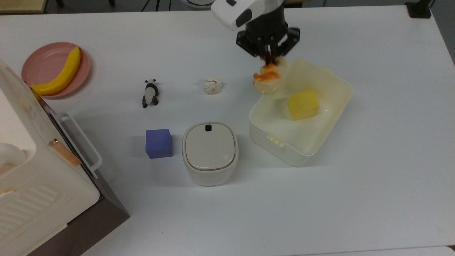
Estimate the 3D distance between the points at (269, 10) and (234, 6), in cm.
6.1
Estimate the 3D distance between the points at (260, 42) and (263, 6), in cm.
11.4
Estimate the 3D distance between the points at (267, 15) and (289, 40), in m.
0.094
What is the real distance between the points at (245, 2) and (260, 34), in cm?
8.8
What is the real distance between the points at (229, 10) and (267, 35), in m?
0.129
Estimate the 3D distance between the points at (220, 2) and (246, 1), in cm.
5.0
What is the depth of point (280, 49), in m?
0.661
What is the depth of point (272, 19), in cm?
55.8
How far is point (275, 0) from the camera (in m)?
0.521
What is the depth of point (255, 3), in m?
0.510
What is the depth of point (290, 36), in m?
0.622
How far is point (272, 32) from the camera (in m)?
0.584
